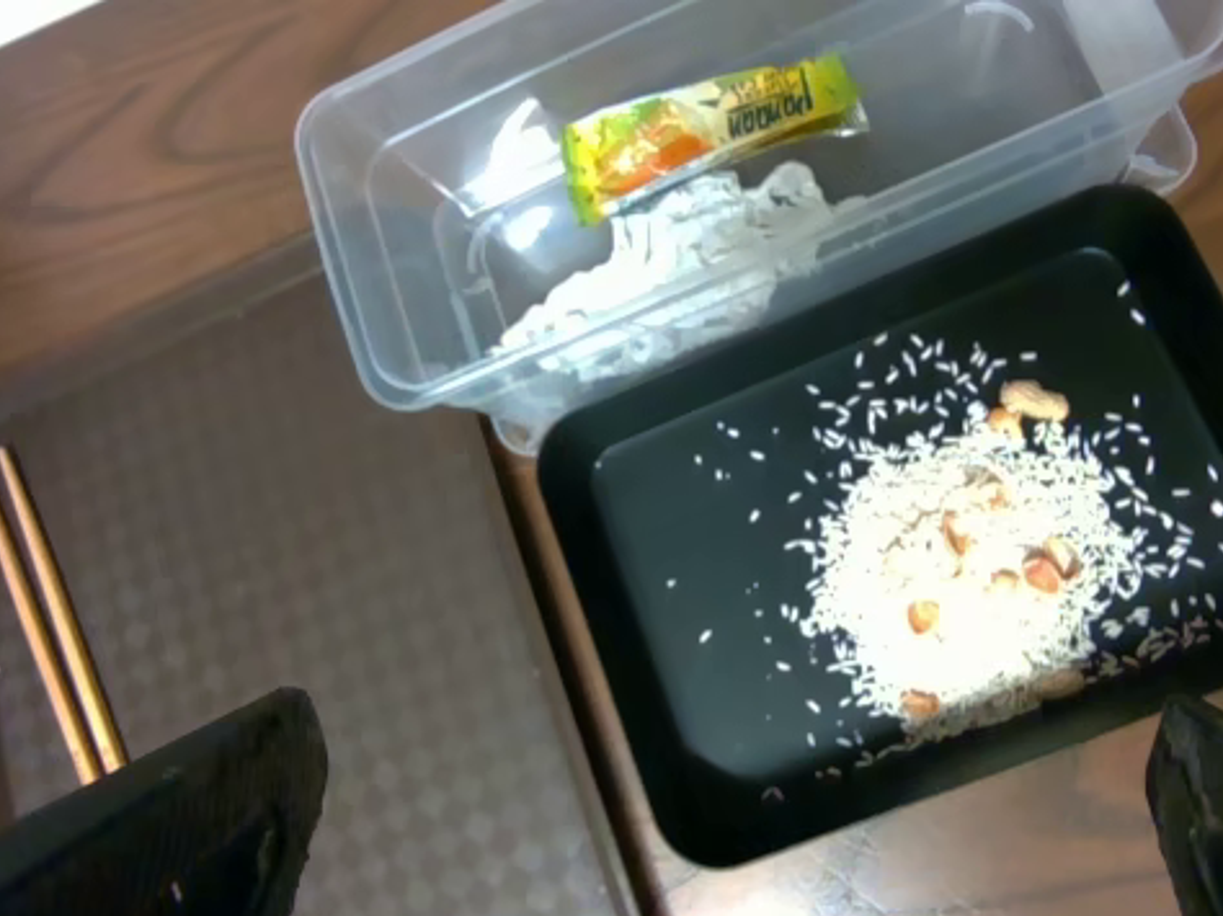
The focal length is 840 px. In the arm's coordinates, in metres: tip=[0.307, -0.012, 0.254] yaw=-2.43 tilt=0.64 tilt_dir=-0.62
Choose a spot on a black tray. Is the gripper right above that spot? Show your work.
Black tray: pixel (1051, 287)
Going straight down, the gripper lands at: (836, 661)
Error right in the image ≈ 0.095 m
Error up in the image ≈ 0.157 m
Image right, in the arm's axes = (cos(yaw), sin(yaw)) = (cos(-2.43), sin(-2.43)) = (-0.757, -0.653)
Image up, in the arm's axes = (-sin(yaw), cos(yaw)) = (0.653, -0.757)
Move = error right × image right + error up × image up = 0.095 × (-0.757, -0.653) + 0.157 × (0.653, -0.757) = (0.031, -0.181) m
New position = tip + move = (0.307, -0.012) + (0.031, -0.181) = (0.338, -0.193) m
Distance to move = √(0.031² + (-0.181)²) = 0.184 m
Lined up (within 0.02 m)? 0.184 ≥ 0.02, so no
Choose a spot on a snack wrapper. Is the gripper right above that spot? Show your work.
Snack wrapper: pixel (656, 140)
Going straight down, the gripper lands at: (836, 661)
Error right in the image ≈ -0.072 m
Error up in the image ≈ 0.222 m
Image right, in the arm's axes = (cos(yaw), sin(yaw)) = (cos(-2.43), sin(-2.43)) = (-0.757, -0.653)
Image up, in the arm's axes = (-sin(yaw), cos(yaw)) = (0.653, -0.757)
Move = error right × image right + error up × image up = -0.072 × (-0.757, -0.653) + 0.222 × (0.653, -0.757) = (0.199, -0.121) m
New position = tip + move = (0.307, -0.012) + (0.199, -0.121) = (0.506, -0.133) m
Distance to move = √(0.199² + (-0.121)²) = 0.233 m
Lined up (within 0.02 m)? 0.233 ≥ 0.02, so no
